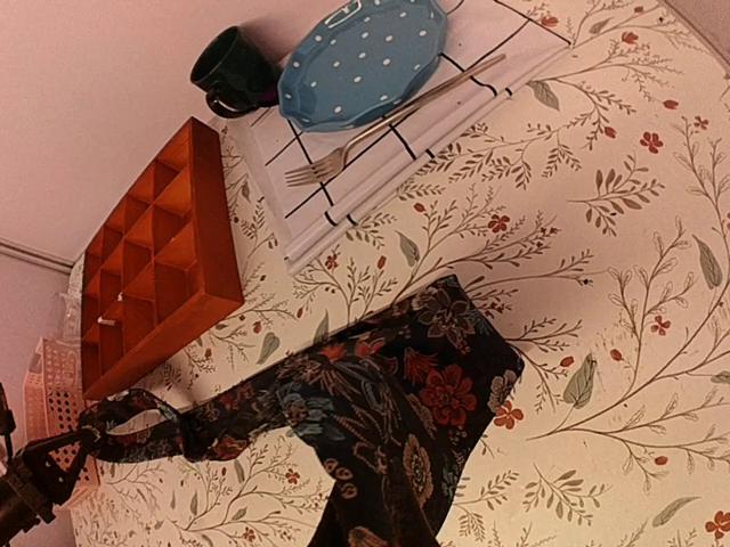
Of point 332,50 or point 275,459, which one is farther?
point 332,50

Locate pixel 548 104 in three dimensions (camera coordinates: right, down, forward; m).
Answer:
(0.138, -0.126, 0.255)

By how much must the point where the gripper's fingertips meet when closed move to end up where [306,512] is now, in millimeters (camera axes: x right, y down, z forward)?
(-50, 142, 176)

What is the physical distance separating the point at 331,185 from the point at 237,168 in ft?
0.53

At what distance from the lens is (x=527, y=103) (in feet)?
0.87

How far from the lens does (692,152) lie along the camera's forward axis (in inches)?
7.45

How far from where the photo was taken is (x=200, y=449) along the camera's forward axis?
0.32m

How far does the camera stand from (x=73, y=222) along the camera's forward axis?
655mm

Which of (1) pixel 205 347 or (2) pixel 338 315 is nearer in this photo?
(2) pixel 338 315

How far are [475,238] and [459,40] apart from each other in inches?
7.77

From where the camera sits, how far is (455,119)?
0.905 ft

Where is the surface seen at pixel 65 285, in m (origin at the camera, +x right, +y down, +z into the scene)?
(-0.753, 0.037, 0.771)

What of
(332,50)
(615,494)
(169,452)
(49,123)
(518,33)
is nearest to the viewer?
(615,494)

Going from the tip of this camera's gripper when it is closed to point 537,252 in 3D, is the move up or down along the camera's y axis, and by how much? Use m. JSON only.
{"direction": "up", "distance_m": 0.064}

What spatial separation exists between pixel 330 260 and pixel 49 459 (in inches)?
14.53

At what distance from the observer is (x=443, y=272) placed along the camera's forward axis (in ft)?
0.88

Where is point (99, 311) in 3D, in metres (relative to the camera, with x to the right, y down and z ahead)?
(-0.376, 0.058, 0.458)

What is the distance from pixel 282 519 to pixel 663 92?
0.45 meters

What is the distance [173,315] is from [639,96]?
440mm

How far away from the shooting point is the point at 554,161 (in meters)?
0.24

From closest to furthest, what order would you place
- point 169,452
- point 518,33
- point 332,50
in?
point 518,33, point 169,452, point 332,50

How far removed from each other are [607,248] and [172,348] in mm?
422

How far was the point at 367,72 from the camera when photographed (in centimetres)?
34.8

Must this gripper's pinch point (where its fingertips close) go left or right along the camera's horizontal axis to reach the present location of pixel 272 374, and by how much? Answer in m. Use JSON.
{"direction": "left", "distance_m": 0.082}

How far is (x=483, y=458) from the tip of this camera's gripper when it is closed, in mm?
158

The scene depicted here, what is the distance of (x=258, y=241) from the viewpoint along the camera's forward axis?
0.38 metres

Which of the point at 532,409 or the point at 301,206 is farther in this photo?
the point at 301,206
